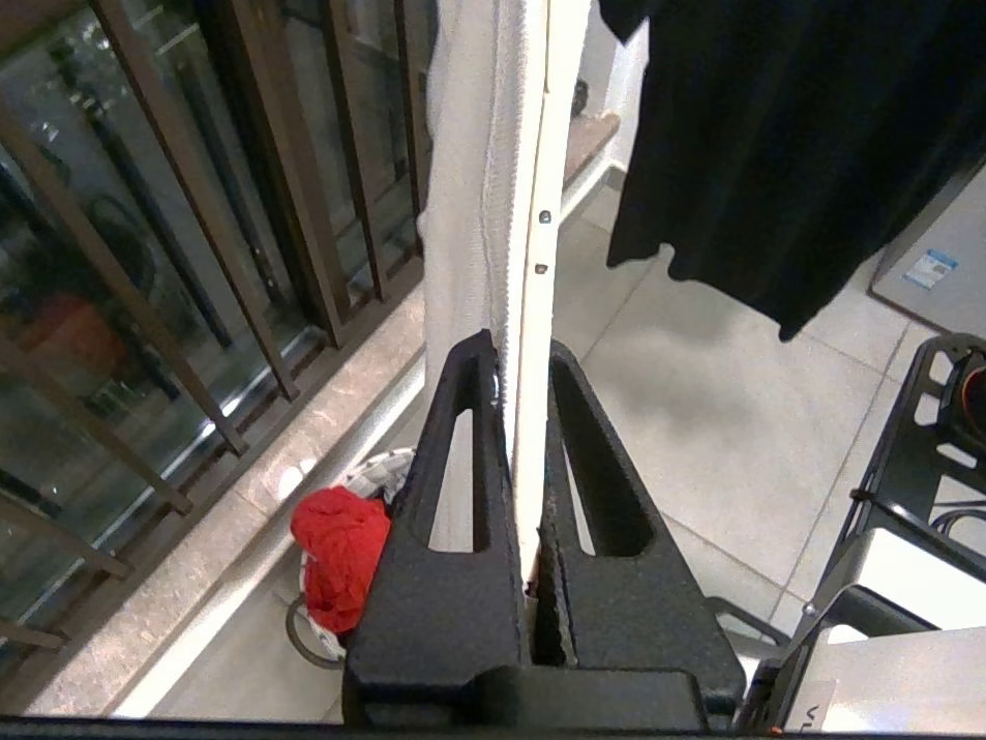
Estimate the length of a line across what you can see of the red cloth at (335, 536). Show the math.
Real size ≈ 18.7 cm
Edge pixels: (310, 613), (351, 492)
Size in pixels = √((351 - 310)² + (613 - 492)²) = 128 px
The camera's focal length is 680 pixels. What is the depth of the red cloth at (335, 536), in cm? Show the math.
Distance = focal length · real size / size in pixels = 680 · 18.7 / 128 = 99.3 cm
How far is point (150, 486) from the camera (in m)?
0.965
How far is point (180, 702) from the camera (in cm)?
116.4
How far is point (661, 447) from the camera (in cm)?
142.4
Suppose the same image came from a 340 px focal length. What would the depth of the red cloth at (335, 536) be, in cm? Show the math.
Distance = focal length · real size / size in pixels = 340 · 18.7 / 128 = 49.7 cm
